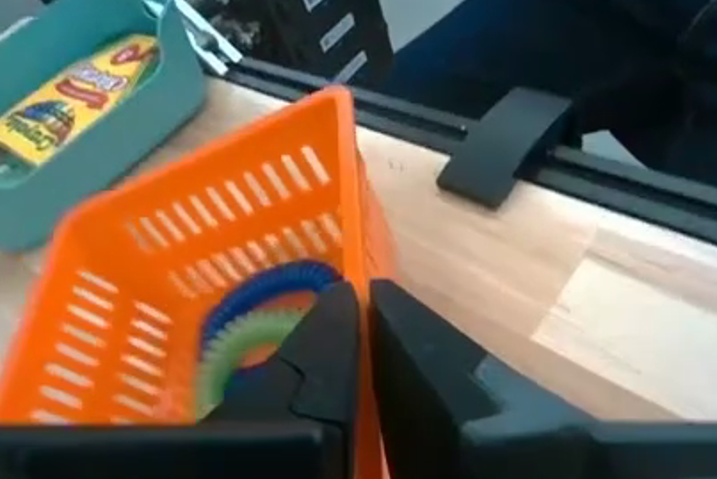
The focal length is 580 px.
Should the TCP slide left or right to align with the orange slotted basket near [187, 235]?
left

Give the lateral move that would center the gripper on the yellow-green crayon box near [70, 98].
left by 5.4in

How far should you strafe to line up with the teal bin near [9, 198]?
left by 5.8in

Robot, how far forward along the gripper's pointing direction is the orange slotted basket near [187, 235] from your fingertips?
about 2.6in

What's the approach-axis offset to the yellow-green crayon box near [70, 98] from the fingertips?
about 8.1in

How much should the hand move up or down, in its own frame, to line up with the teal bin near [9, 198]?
down by 1.2in

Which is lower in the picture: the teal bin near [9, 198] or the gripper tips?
the gripper tips

